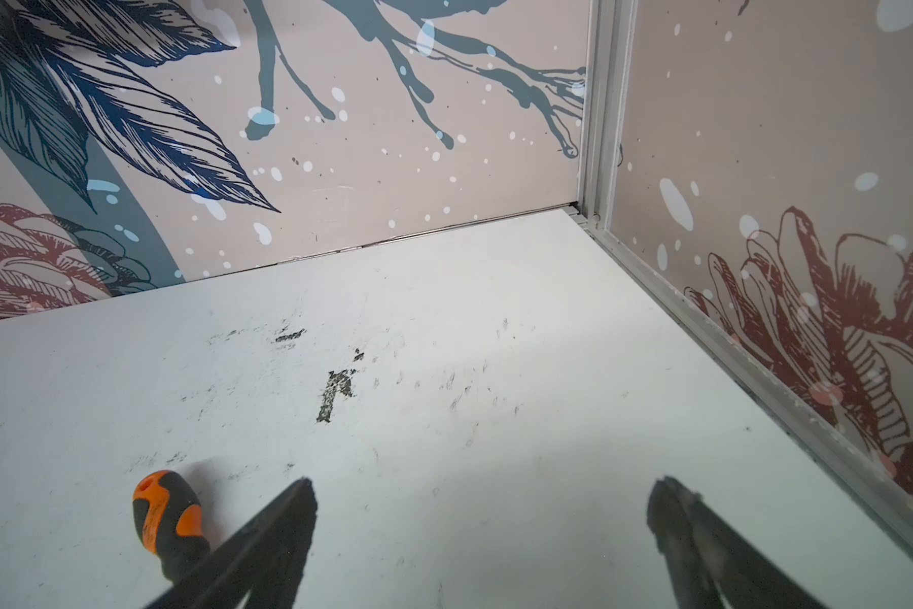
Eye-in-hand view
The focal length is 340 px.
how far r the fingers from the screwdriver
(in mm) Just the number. 199
